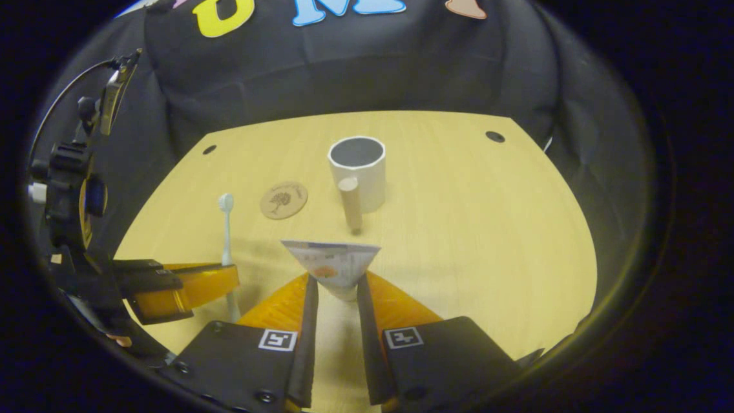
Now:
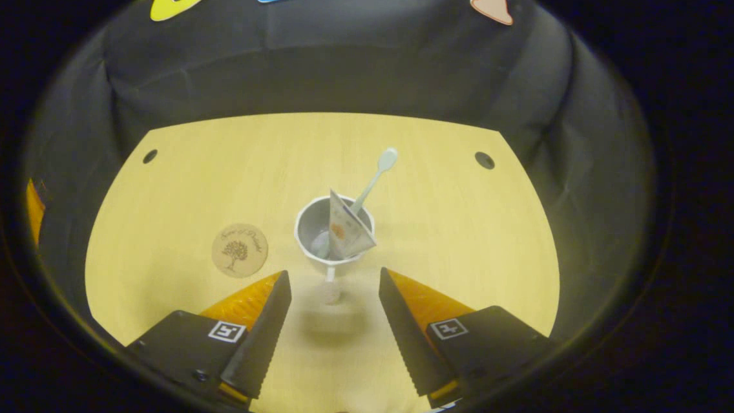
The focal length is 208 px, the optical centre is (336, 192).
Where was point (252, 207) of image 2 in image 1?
[298, 172]
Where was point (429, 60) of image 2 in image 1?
[432, 61]
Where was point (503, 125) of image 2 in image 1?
[513, 112]
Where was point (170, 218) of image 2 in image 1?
[225, 186]
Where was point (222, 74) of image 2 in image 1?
[271, 85]
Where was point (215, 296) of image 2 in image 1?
[254, 234]
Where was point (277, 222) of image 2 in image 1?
[317, 179]
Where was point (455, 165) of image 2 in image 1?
[466, 139]
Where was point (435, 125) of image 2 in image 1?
[448, 115]
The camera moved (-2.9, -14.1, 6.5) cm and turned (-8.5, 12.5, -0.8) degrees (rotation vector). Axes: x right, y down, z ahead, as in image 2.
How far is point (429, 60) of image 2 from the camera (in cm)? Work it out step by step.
Same point in image 1: (432, 61)
Lens distortion: too large to triangulate
Depth ≈ 35.3 cm
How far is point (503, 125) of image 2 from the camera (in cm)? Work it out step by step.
Same point in image 1: (513, 112)
Lens distortion: too large to triangulate
Depth ≈ 46.3 cm
